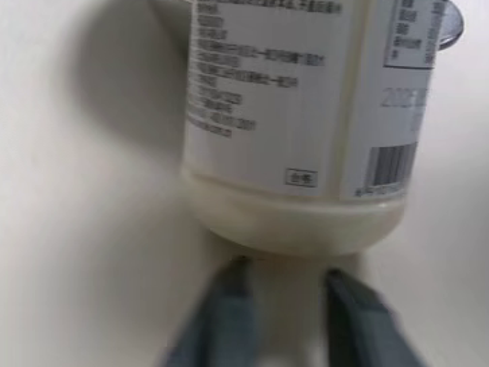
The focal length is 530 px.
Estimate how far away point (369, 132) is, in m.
0.109
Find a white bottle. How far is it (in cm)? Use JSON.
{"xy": [317, 8], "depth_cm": 9.9}
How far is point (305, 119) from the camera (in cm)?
10.7
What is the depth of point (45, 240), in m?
0.137
